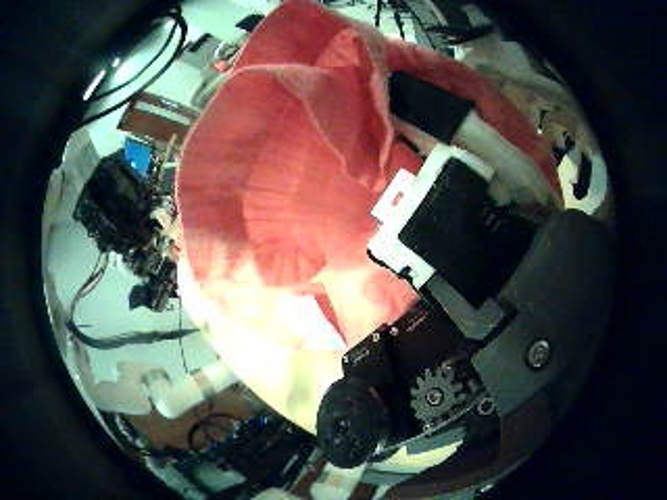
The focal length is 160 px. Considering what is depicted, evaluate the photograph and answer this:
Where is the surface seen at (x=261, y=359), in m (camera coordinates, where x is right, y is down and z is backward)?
(-0.143, 0.242, -0.273)

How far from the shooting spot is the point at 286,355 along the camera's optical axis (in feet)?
0.80

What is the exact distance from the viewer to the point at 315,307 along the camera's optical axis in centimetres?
20.2

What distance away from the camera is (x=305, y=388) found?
0.23 metres

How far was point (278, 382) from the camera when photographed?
0.26 metres

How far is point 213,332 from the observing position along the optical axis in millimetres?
358

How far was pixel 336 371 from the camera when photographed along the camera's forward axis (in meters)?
0.20

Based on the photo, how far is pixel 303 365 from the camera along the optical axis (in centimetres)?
22.9

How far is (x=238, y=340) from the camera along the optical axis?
0.30 m

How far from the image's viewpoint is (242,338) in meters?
0.29
